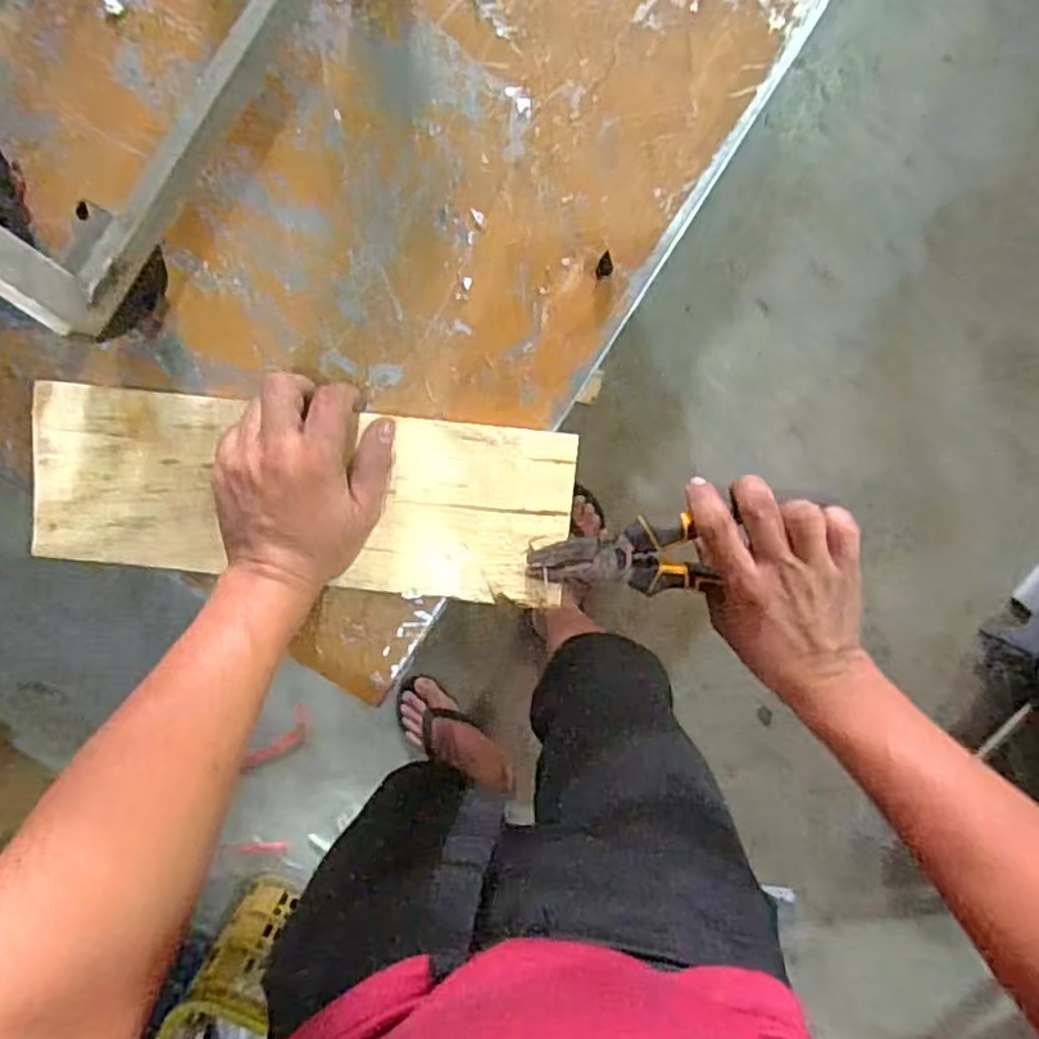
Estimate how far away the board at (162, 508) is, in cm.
49.7
